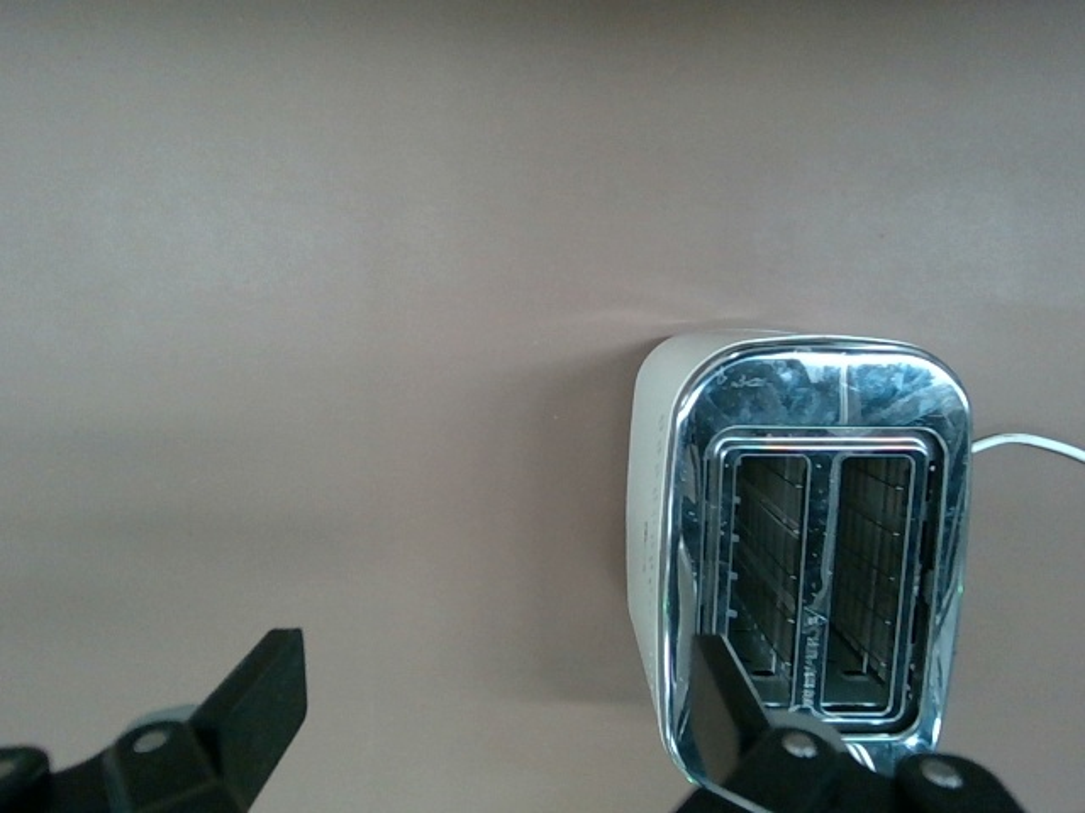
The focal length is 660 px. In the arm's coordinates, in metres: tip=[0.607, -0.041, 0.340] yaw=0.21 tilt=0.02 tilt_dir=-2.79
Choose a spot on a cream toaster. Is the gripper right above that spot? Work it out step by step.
Cream toaster: pixel (797, 542)
Spot straight below the gripper: (536, 434)
Offset right in the image ≈ 0.139 m
Offset up in the image ≈ -0.033 m
Image right, in the arm's axes = (cos(yaw), sin(yaw)) = (cos(0.21), sin(0.21)) = (0.978, 0.208)
Image up, in the arm's axes = (-sin(yaw), cos(yaw)) = (-0.208, 0.978)
Move = offset right * image right + offset up * image up = 0.139 * (0.978, 0.208) + (-0.033) * (-0.208, 0.978) = (0.143, -0.003) m
New position = tip + move = (0.607, -0.041) + (0.143, -0.003) = (0.750, -0.044) m
Distance to move = sqrt(0.143^2 + (-0.003)^2) = 0.143 m
Lined up (within 0.02 m)? 0.143 >= 0.02, so no
